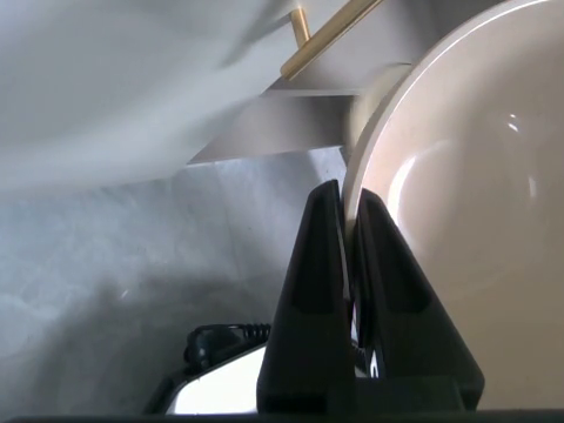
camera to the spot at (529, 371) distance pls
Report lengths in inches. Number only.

5.7

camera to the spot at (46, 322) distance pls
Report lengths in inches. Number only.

23.7

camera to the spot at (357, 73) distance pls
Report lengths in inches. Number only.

19.6

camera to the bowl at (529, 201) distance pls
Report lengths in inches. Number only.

6.3

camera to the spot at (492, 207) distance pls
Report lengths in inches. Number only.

6.4

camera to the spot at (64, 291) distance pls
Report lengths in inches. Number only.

24.2

